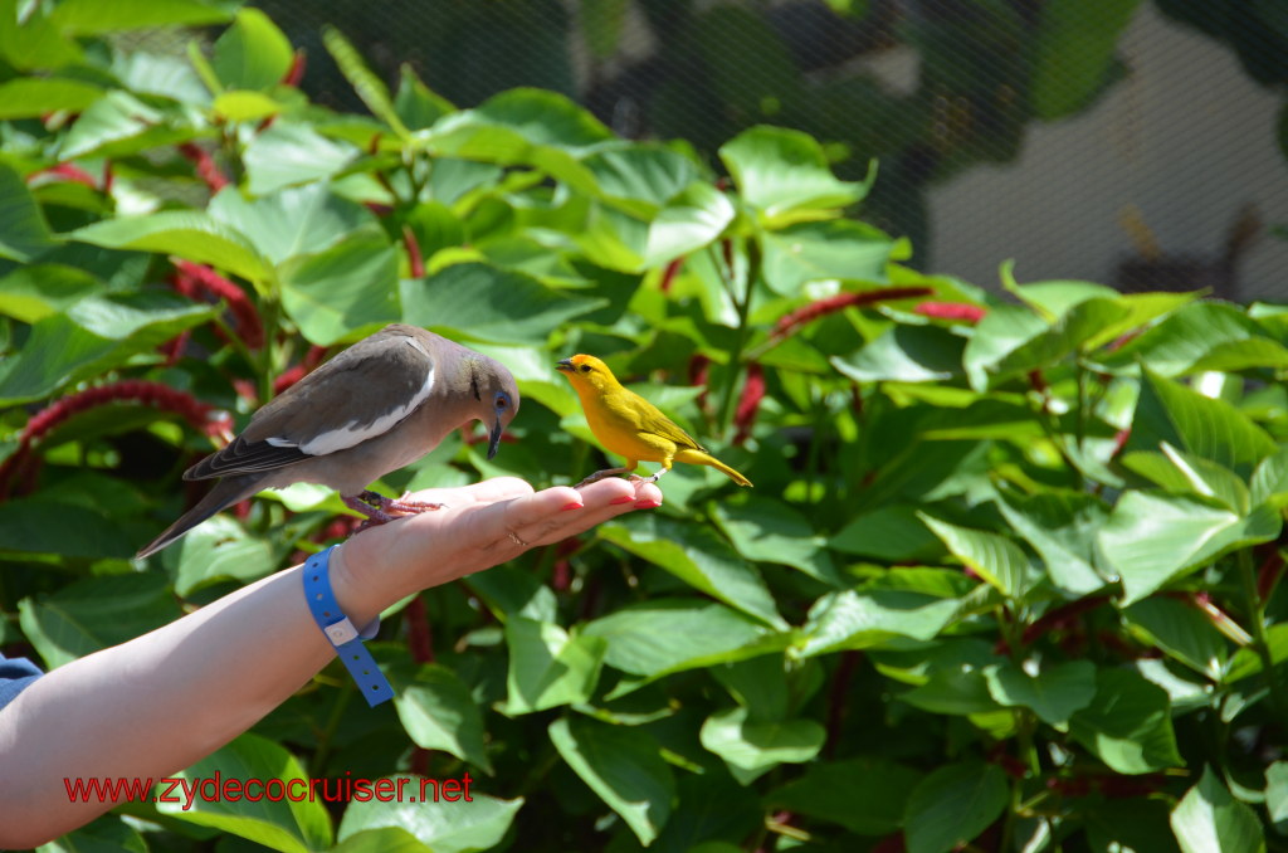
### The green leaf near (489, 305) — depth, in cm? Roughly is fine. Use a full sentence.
The green leaf near (489, 305) is at a depth of 124 centimetres.

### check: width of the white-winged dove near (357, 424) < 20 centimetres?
yes

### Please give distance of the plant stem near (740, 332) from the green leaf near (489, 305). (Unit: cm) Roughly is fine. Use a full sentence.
The straight-line distance between the plant stem near (740, 332) and the green leaf near (489, 305) is 19 centimetres.

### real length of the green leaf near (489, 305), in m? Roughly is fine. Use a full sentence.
The estimated length of the green leaf near (489, 305) is 0.14 metres.

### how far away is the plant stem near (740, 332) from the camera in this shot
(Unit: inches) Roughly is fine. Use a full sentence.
The plant stem near (740, 332) is at a depth of 52 inches.

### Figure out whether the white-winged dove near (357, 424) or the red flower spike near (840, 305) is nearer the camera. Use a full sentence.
Between the red flower spike near (840, 305) and the white-winged dove near (357, 424), the one more in the foreground is the white-winged dove.

